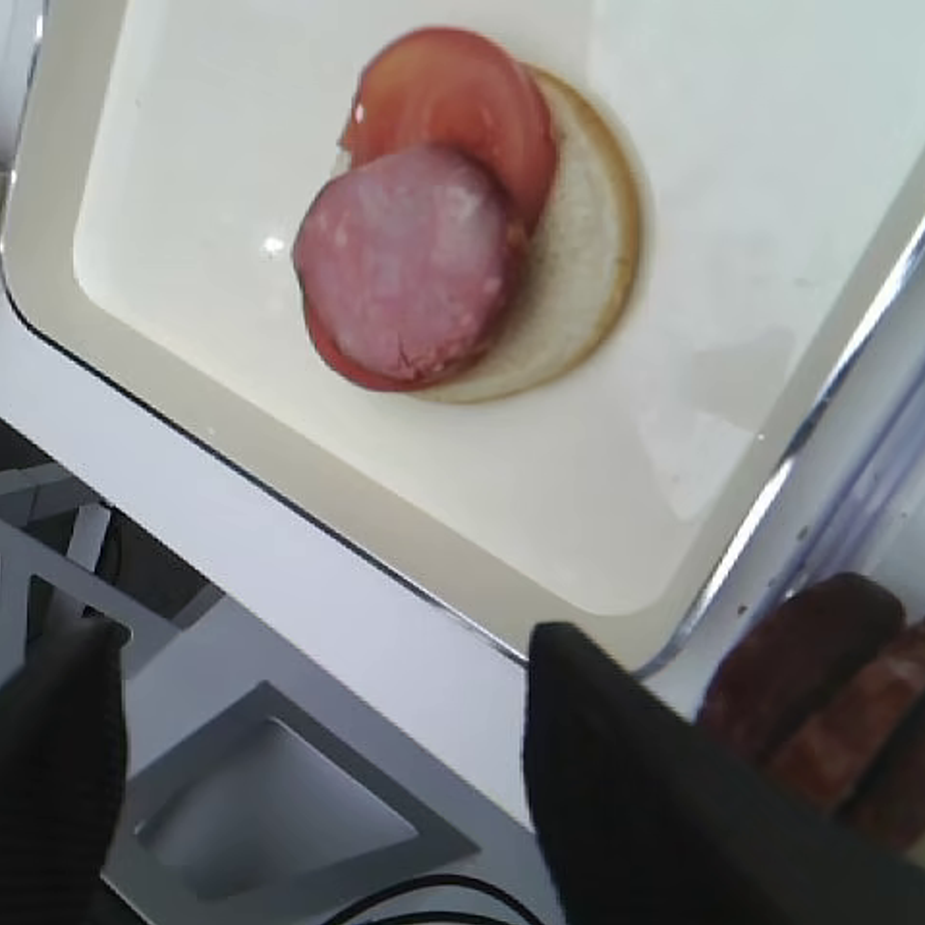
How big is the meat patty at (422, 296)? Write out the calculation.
Real span ≈ 5.5 cm
Edge pixels: (367, 164), (454, 371)
Span in the image = sqrt((454 - 367)^2 + (371 - 164)^2) = 225 px
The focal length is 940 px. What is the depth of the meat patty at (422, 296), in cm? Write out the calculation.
Distance from the camera = focal length * real span / span in the image = 940 * 5.5 / 225 = 23.0 cm
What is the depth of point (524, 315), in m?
0.234
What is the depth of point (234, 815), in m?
0.503
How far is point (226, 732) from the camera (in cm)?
50.4
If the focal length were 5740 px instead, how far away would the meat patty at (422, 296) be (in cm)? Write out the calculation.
Distance from the camera = focal length * real span / span in the image = 5740 * 5.5 / 225 = 140.3 cm
